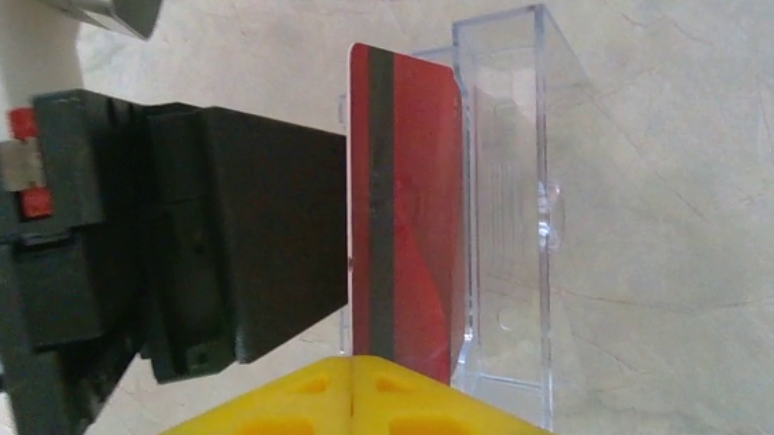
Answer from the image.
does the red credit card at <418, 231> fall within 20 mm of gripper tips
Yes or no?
no
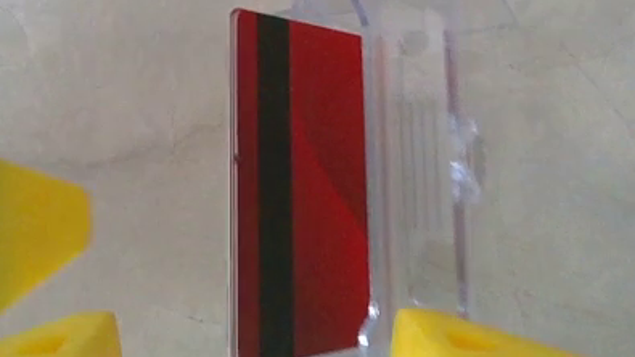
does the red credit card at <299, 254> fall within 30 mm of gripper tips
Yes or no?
no
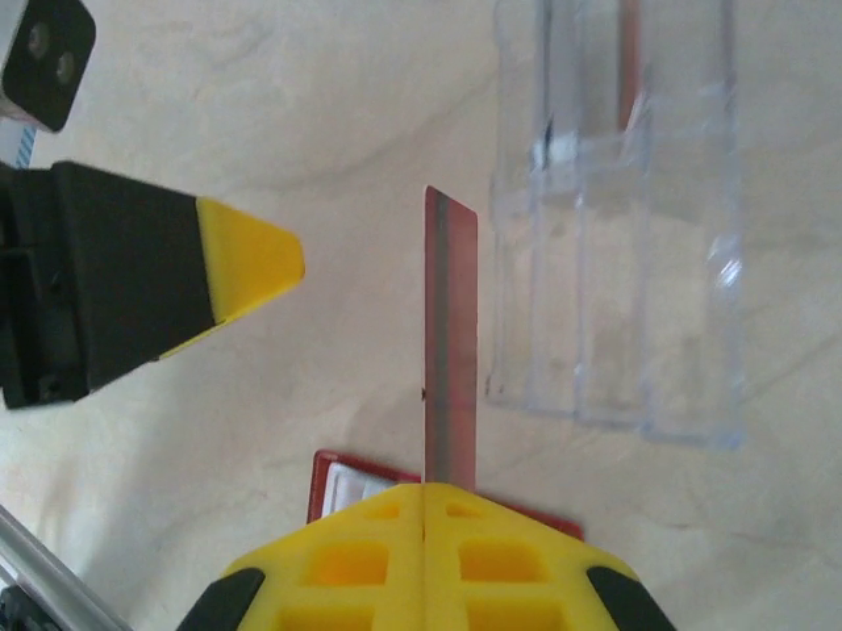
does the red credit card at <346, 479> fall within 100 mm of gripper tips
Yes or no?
no
